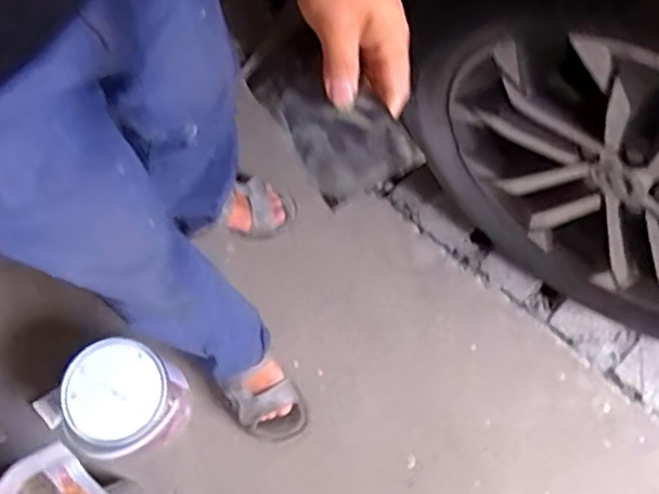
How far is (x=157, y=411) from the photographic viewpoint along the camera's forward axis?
1007 millimetres

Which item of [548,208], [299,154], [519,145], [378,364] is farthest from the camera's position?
[378,364]

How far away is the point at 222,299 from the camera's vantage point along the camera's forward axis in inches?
38.70

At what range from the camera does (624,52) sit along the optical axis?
2.279ft

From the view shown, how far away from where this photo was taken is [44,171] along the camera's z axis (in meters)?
0.577

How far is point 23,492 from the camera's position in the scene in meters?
0.873

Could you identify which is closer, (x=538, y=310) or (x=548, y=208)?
(x=548, y=208)

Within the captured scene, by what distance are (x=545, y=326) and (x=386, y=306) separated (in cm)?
28.5

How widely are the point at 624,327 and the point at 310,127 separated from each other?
2.978 feet

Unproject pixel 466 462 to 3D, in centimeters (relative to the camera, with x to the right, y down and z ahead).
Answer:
(22.5, 35.4, 111.3)

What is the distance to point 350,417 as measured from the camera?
114.9cm

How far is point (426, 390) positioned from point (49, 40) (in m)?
0.837

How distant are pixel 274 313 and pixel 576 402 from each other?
535 mm

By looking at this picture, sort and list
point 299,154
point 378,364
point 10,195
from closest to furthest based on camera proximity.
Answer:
point 299,154 → point 10,195 → point 378,364

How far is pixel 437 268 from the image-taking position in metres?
1.248

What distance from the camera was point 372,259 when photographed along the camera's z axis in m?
1.236

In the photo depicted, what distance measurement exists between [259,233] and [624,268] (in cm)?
61.7

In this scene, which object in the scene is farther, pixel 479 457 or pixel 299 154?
pixel 479 457

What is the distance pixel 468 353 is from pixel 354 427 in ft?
0.764

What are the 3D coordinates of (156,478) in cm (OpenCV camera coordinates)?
(-28.9, 38.7, 113.2)

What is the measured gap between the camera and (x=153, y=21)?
25.51 inches

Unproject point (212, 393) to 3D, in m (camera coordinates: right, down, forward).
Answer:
(-0.198, 0.249, 1.148)

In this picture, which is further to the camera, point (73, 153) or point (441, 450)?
point (441, 450)
